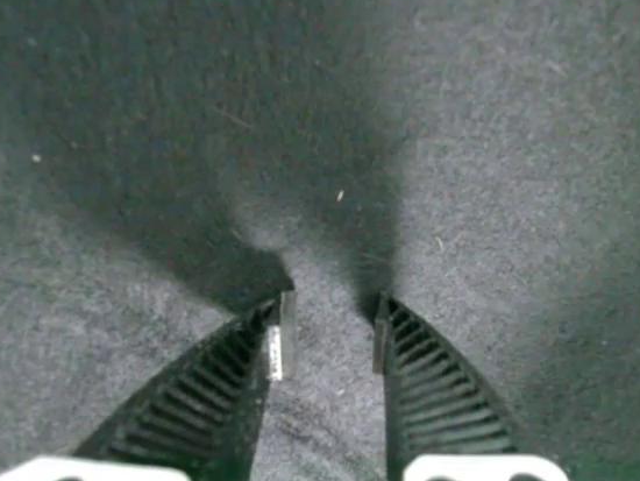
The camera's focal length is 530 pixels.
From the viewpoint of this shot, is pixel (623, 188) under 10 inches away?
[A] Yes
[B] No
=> [A] Yes
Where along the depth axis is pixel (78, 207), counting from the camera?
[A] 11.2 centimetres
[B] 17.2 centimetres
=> [A] 11.2 centimetres
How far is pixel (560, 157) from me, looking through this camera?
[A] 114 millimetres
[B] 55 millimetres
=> [A] 114 millimetres
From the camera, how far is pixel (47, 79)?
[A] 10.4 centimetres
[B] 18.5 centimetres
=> [A] 10.4 centimetres
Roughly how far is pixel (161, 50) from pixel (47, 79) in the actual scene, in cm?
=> 2.3 centimetres.
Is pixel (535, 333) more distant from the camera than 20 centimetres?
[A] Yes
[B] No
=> [B] No
